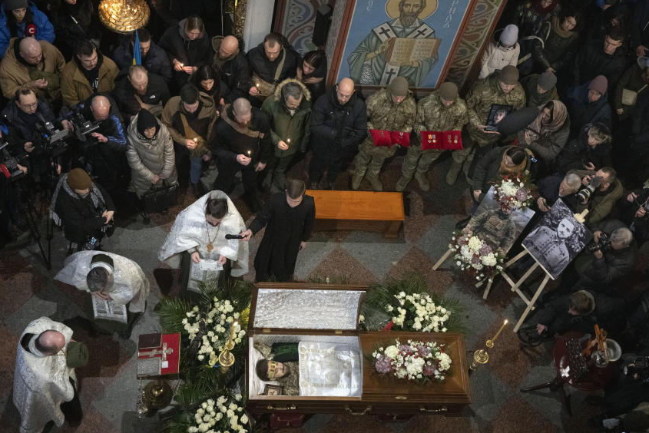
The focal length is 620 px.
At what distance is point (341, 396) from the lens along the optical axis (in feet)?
20.4

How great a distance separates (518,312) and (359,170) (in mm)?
2930

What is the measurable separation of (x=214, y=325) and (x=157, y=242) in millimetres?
2086

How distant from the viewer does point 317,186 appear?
9102mm

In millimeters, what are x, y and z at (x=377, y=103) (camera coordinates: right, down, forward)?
(695, -1484, 8160)

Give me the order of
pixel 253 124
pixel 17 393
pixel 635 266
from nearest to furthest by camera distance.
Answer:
pixel 17 393 → pixel 253 124 → pixel 635 266

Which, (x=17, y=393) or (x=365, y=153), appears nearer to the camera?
(x=17, y=393)

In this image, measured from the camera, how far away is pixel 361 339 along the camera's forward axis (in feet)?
21.2

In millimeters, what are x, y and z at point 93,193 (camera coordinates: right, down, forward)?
(-2534, -249, 6893)

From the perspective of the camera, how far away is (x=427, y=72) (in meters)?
8.98

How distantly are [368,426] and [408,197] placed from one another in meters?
3.47

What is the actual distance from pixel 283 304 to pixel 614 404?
398 cm

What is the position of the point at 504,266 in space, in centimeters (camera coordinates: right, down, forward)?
(232, 64, 798)

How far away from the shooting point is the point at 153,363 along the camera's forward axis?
20.2ft

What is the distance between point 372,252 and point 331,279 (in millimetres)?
1205

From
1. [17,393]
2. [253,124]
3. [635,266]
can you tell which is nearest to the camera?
[17,393]

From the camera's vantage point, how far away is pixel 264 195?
29.2 feet

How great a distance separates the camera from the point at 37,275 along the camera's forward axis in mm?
7674

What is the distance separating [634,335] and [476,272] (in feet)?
6.66

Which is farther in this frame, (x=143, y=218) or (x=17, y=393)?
(x=143, y=218)

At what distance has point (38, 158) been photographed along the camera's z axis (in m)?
7.27

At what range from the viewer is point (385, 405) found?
6346 millimetres

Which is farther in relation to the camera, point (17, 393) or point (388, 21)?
point (388, 21)
